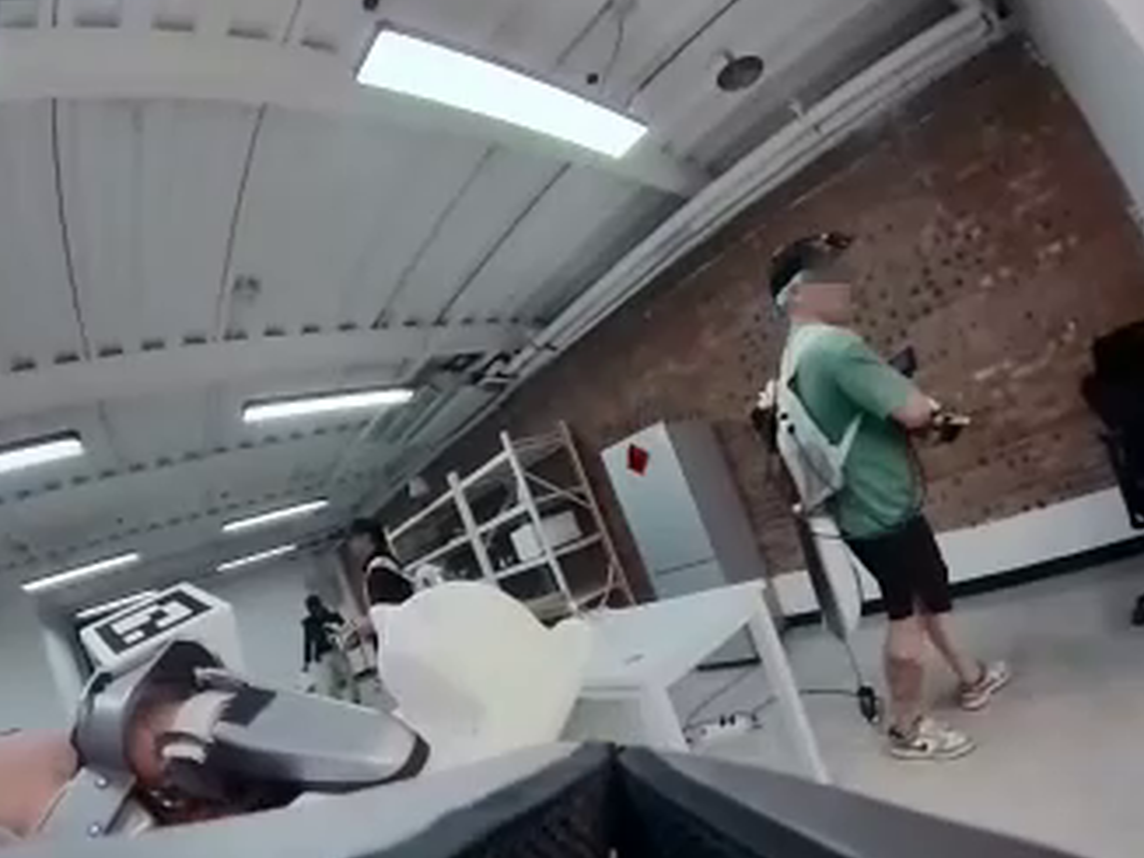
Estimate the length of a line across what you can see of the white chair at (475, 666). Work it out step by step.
Physical size ≈ 8.6 cm
Edge pixels: (382, 686), (588, 644)
Size in pixels = √((588 − 382)² + (686 − 644)²) = 210 px
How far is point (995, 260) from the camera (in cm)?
206.0
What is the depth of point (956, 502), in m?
2.437
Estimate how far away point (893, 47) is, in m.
2.097
